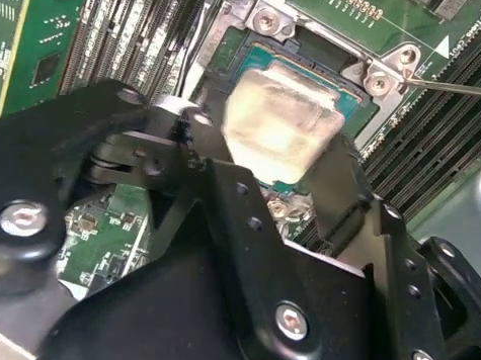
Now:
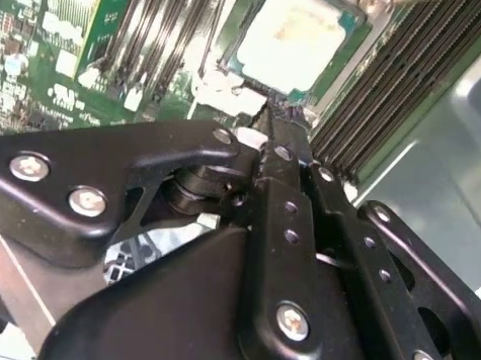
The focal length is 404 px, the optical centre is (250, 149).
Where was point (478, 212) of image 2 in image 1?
out of view
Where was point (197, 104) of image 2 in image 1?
hidden
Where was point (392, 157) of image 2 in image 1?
hidden
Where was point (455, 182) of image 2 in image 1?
out of view
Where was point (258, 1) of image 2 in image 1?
[230, 79]
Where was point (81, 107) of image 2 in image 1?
hidden
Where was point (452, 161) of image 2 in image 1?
hidden
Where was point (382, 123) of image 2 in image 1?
hidden
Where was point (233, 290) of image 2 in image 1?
on the gripper
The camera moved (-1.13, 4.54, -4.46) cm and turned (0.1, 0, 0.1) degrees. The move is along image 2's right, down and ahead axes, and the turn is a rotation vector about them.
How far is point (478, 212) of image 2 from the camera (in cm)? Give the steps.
In image 1: out of view, so can't triangulate
Depth by eye ≈ 17.2 cm
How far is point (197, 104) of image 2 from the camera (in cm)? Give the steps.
In image 1: hidden, so can't triangulate
Depth by eye ≈ 22.6 cm
